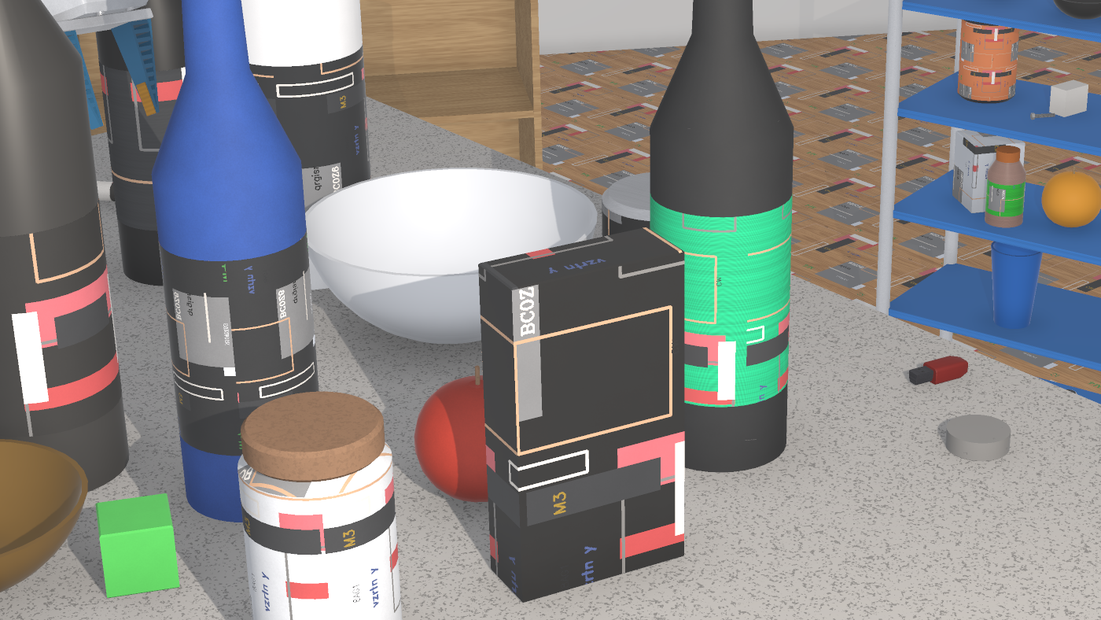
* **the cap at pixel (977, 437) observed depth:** 1154 millimetres.
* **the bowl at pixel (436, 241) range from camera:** 1402 millimetres.
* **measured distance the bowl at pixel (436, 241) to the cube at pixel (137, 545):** 420 millimetres.
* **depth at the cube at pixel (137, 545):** 1035 millimetres.
